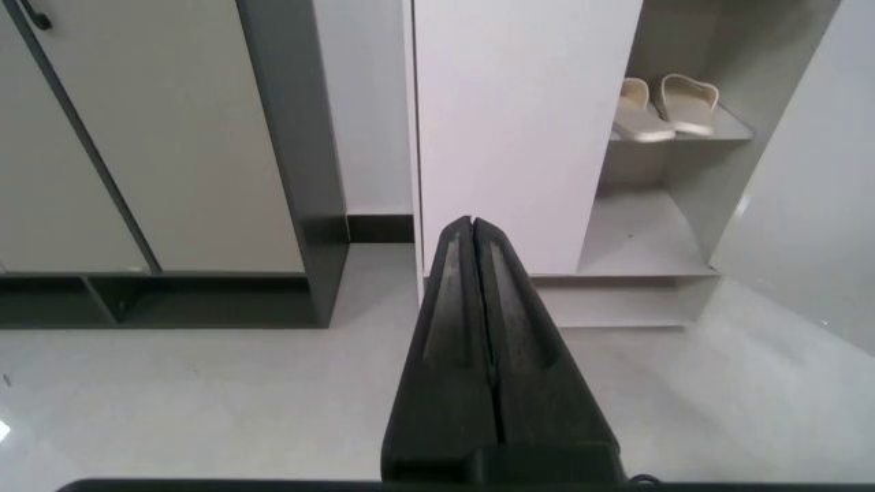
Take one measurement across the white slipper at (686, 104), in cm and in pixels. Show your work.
Physical size: about 8.0 cm
Edges: (655, 98), (713, 109)
Apparent size = sqrt((713 - 655)^2 + (109 - 98)^2) = 59 px
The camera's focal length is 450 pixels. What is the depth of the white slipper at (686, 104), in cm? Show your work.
Distance from the camera = focal length * physical size / apparent size = 450 * 8.0 / 59 = 61.0 cm
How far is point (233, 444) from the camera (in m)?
0.65
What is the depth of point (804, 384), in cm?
70.8
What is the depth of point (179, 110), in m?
0.52
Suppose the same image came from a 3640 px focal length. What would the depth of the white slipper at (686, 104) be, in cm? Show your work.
Distance from the camera = focal length * physical size / apparent size = 3640 * 8.0 / 59 = 493.6 cm
